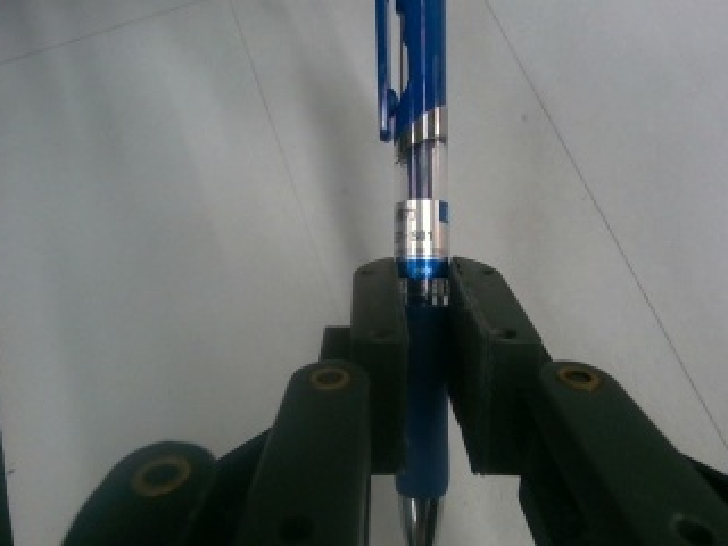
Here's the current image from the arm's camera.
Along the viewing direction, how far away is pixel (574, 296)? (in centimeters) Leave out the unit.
15.3
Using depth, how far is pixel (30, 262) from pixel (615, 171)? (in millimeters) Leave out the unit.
199
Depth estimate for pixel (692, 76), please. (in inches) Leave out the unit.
6.7
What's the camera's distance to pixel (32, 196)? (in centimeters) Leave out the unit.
17.5
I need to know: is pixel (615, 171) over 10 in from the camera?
No
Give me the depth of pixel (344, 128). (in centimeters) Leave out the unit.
17.5
